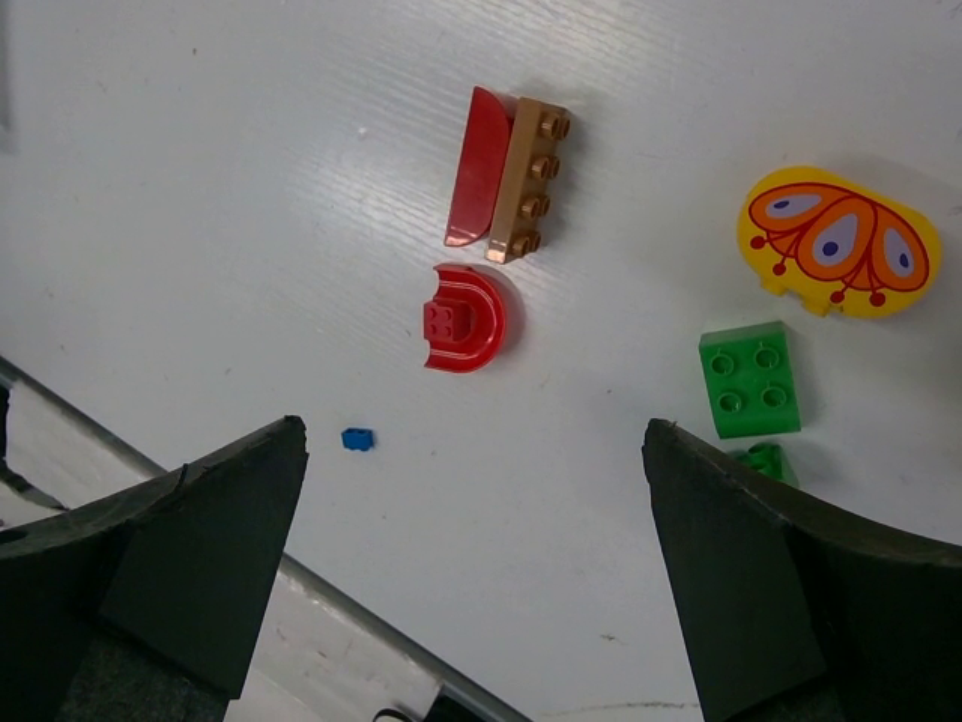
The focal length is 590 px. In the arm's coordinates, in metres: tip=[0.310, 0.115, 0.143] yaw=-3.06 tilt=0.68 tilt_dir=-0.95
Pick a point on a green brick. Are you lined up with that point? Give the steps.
Green brick: at (746, 364)
Where the gripper would land if it went straight down: (598, 315)
Offset right in the picture ≈ 0.063 m
Offset up in the picture ≈ -0.010 m
Picture right, in the arm's axes = (cos(yaw), sin(yaw)) = (cos(-3.06), sin(-3.06)) = (-0.997, -0.082)
Picture up, in the arm's axes = (-sin(yaw), cos(yaw)) = (0.082, -0.997)
Move = offset right × picture right + offset up × picture up = 0.063 × (-0.997, -0.082) + (-0.010) × (0.082, -0.997) = (-0.064, 0.005) m
New position = tip + move = (0.310, 0.115) + (-0.064, 0.005) = (0.246, 0.120) m
Distance to move = √((-0.064)² + 0.005²) = 0.064 m
Lined up (within 0.02 m)? 0.064 ≥ 0.02, so no
